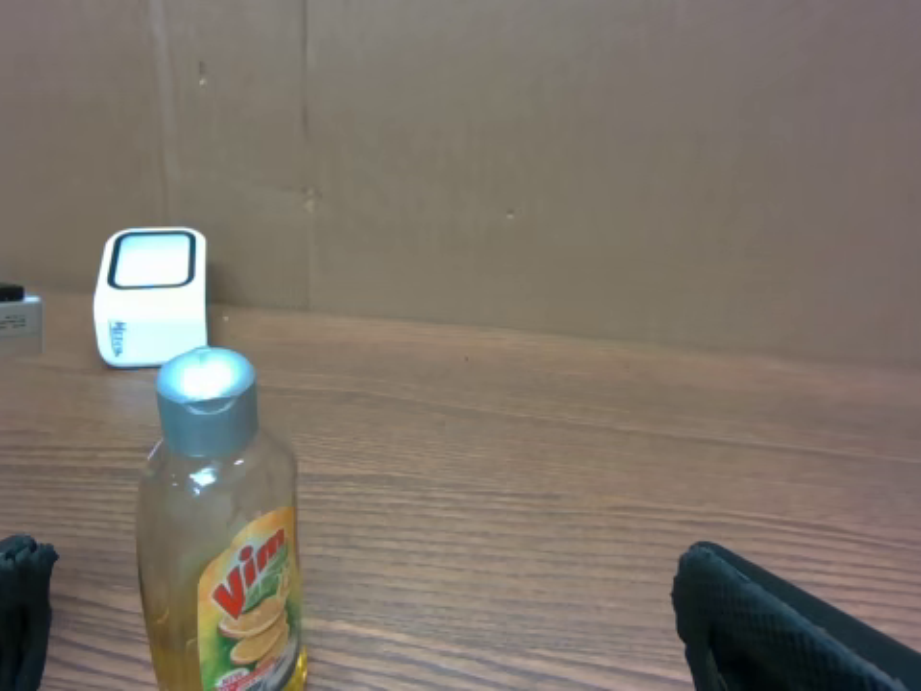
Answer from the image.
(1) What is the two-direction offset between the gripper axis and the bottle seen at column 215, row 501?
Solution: Left 5.2 cm, down 5.7 cm
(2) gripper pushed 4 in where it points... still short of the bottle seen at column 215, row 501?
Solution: No
